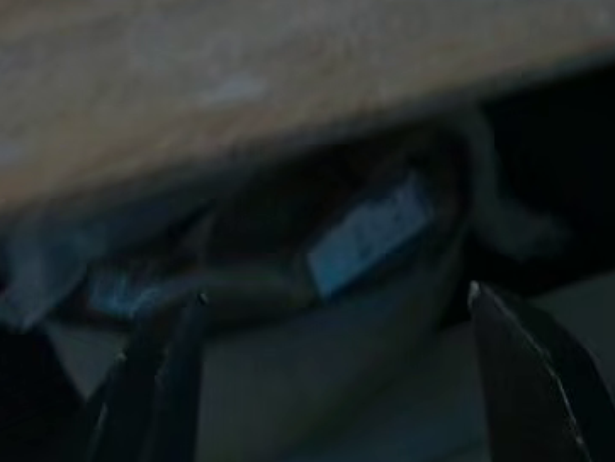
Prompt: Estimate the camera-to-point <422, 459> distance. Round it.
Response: Roughly 90 cm.

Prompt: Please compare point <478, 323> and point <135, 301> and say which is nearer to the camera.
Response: Point <478, 323>.

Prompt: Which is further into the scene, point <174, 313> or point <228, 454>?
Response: Point <228, 454>.

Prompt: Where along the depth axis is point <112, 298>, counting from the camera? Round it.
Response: Roughly 62 cm.

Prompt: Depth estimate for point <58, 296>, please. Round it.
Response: Roughly 62 cm.

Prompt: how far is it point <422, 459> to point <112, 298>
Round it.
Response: Roughly 49 cm.

